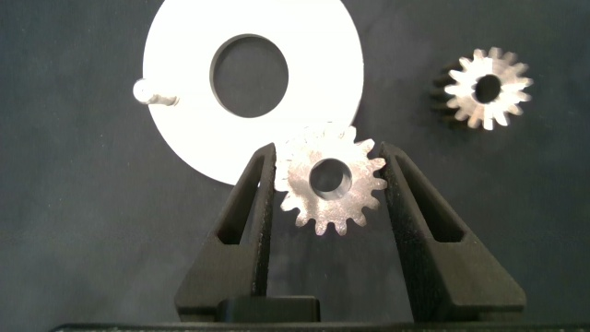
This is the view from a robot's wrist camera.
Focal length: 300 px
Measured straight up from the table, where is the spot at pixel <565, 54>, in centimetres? 0.0 cm
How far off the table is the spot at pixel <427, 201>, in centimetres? 9.9 cm
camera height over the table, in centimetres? 19.3 cm
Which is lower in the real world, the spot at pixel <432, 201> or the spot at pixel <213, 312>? the spot at pixel <432, 201>
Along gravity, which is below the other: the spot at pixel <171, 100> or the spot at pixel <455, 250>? the spot at pixel <171, 100>
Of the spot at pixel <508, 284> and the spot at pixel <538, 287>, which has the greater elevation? the spot at pixel <508, 284>
